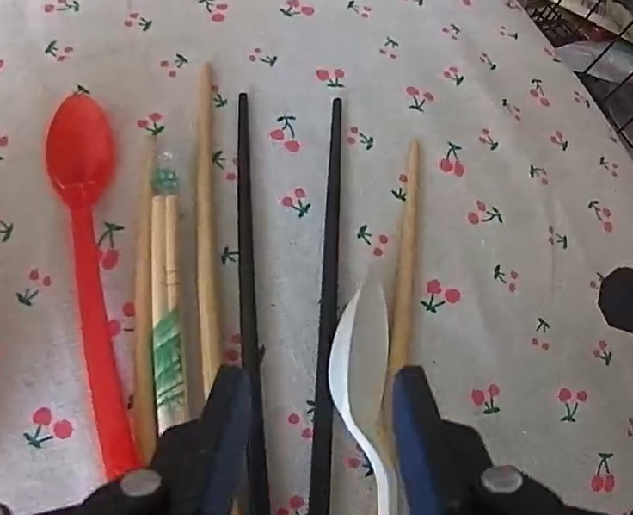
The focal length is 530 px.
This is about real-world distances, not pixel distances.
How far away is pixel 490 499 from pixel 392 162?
0.168 metres

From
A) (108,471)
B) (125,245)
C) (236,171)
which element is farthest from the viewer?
(236,171)

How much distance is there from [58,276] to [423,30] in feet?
0.704

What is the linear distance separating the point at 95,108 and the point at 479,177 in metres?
0.167

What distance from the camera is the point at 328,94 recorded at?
22.7 cm

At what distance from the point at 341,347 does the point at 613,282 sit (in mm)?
87

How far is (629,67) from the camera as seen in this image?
371 millimetres

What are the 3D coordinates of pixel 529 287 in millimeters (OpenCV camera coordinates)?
(91, 13, 215)

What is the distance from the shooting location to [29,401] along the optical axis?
5.90 inches

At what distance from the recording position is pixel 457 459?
0.280 feet

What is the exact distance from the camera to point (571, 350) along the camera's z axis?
0.207 m

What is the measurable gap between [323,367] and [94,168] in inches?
4.32

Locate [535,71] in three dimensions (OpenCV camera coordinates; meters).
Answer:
(0.125, -0.106, 0.271)

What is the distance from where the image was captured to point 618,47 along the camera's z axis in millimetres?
374

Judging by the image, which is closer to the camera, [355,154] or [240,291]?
[240,291]

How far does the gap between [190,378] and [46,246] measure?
0.228 feet

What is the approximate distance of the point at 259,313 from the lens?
7.18 inches

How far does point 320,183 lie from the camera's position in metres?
0.209

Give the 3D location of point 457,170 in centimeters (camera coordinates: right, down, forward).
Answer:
(6.3, -3.8, 22.8)

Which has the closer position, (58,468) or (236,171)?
(58,468)

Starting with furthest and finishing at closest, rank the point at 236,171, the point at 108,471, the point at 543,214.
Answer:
the point at 543,214 → the point at 236,171 → the point at 108,471

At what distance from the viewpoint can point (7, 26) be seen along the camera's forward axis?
0.642 ft
